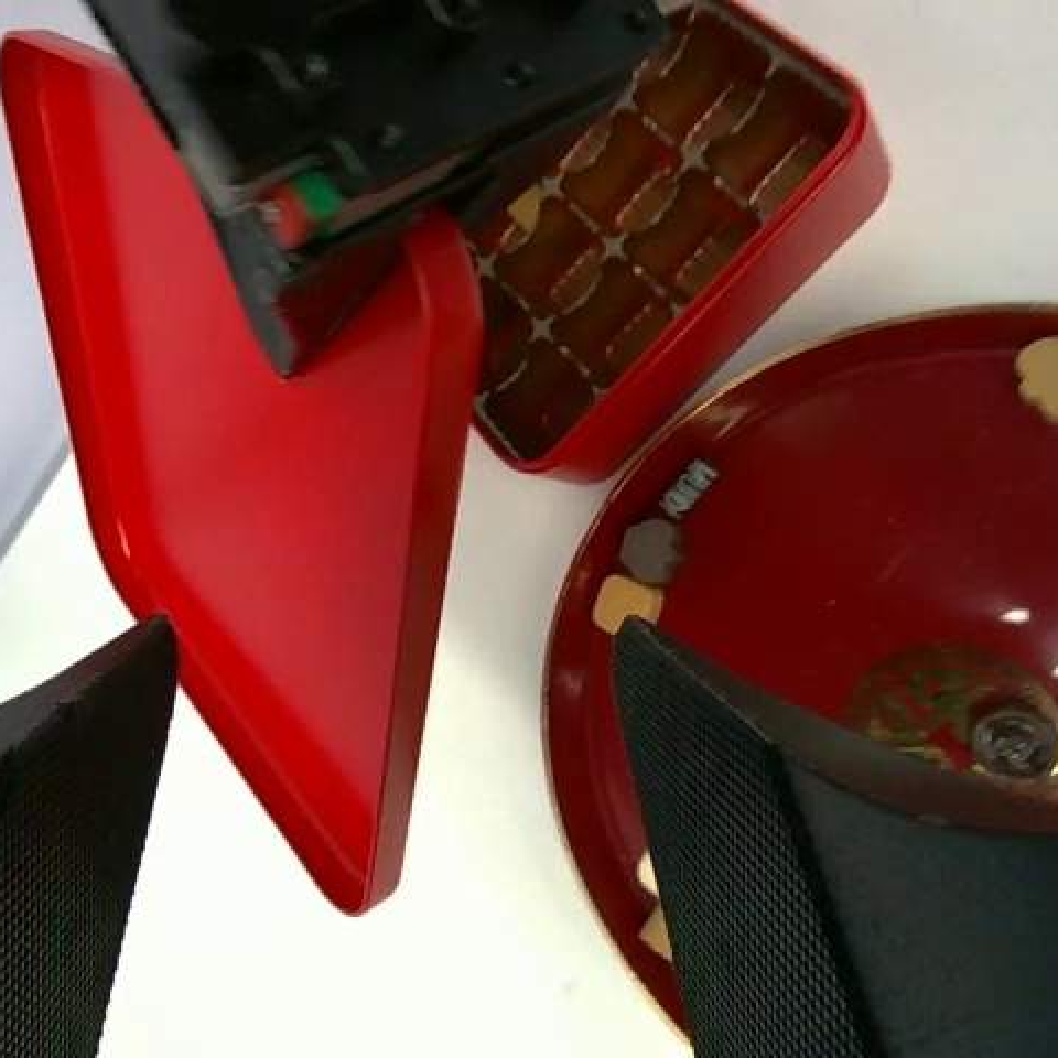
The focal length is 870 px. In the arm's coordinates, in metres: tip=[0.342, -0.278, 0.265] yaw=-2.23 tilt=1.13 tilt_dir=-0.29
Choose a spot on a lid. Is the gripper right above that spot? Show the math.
Lid: pixel (272, 512)
Where the gripper would land: (426, 639)
Offset right in the image: about -0.067 m
Offset up in the image: about 0.032 m
Image right, in the arm's axes = (cos(yaw), sin(yaw)) = (cos(-2.23), sin(-2.23)) = (-0.612, -0.790)
Image up, in the arm's axes = (-sin(yaw), cos(yaw)) = (0.790, -0.612)
Move = offset right * image right + offset up * image up = -0.067 * (-0.612, -0.790) + 0.032 * (0.790, -0.612) = (0.066, 0.033) m
Goal = tip + move = (0.342, -0.278) + (0.066, 0.033) = (0.408, -0.245) m
Length of the move = sqrt(0.066^2 + 0.033^2) = 0.074 m
Lined up (within 0.02 m)? 0.074 >= 0.02, so no
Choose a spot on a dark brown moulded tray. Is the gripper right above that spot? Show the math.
Dark brown moulded tray: pixel (728, 120)
Where the gripper would land: (426, 639)
Offset right in the image: about 0.002 m
Offset up in the image: about 0.211 m
Image right, in the arm's axes = (cos(yaw), sin(yaw)) = (cos(-2.23), sin(-2.23)) = (-0.612, -0.790)
Image up, in the arm's axes = (-sin(yaw), cos(yaw)) = (0.790, -0.612)
Move = offset right * image right + offset up * image up = 0.002 * (-0.612, -0.790) + 0.211 * (0.790, -0.612) = (0.165, -0.131) m
Goal = tip + move = (0.342, -0.278) + (0.165, -0.131) = (0.507, -0.409) m
Length of the move = sqrt(0.165^2 + (-0.131)^2) = 0.211 m
Lined up (within 0.02 m)? 0.211 >= 0.02, so no
